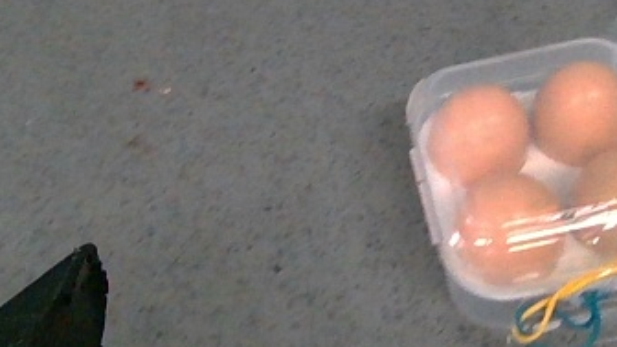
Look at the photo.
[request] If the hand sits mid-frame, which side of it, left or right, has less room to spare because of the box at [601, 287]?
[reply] right
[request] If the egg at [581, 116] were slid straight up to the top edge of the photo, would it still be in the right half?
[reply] yes
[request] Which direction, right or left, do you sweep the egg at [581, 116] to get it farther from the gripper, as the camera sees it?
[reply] right
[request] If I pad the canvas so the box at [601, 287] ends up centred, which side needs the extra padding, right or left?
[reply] right
